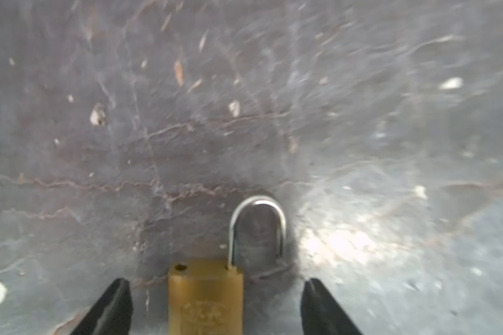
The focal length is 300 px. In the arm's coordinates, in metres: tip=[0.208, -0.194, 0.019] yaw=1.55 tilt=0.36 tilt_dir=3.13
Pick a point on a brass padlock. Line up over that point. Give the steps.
Brass padlock: pixel (204, 304)
Spot straight below the gripper: (211, 293)
Error right in the image ≈ -0.002 m
Error up in the image ≈ -0.004 m
Image right, in the arm's axes = (cos(yaw), sin(yaw)) = (cos(1.55), sin(1.55)) = (0.021, 1.000)
Image up, in the arm's axes = (-sin(yaw), cos(yaw)) = (-1.000, 0.021)
Move = error right × image right + error up × image up = -0.002 × (0.021, 1.000) + (-0.004) × (-1.000, 0.021) = (0.004, -0.002) m
Goal = tip + move = (0.208, -0.194) + (0.004, -0.002) = (0.212, -0.196) m
Distance to move = √(0.004² + (-0.002)²) = 0.004 m
Lined up before the move (within 0.02 m)? 0.004 < 0.02, so yes
